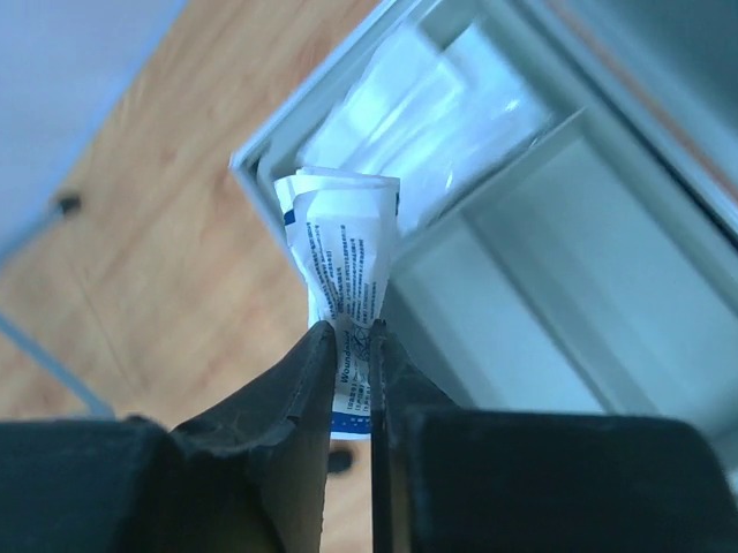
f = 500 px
<question>Can you tell if the point at (x=129, y=322) is more than 35 inches away from the camera?</question>
<answer>nope</answer>
<question>How far off is the white packet @ (x=344, y=242) from whoever took this picture, in inches?</question>
<answer>The depth is 5.1 inches.</answer>
<question>what depth is the point at (x=431, y=183) at
(in inches)</question>
<answer>The point at (x=431, y=183) sits about 9.4 inches away.</answer>
<question>depth check: the point at (x=543, y=319) beyond the point at (x=83, y=137)?</question>
<answer>nope</answer>
<question>Depth estimate for the point at (x=371, y=365), please. (in inches)</question>
<answer>Around 4.2 inches.</answer>
<question>Checking: how far is the point at (x=129, y=322) from the white packet @ (x=344, y=242), in inches?</question>
<answer>approx 15.5 inches</answer>
<question>which of the point at (x=255, y=336) and the point at (x=63, y=131) does the camera see from farther away</question>
<answer>Farther: the point at (x=63, y=131)</answer>
<question>Based on this photo, what's the distance between the point at (x=63, y=131) and the point at (x=371, y=365), in inches?</question>
<answer>Somewhere around 18.9 inches.</answer>
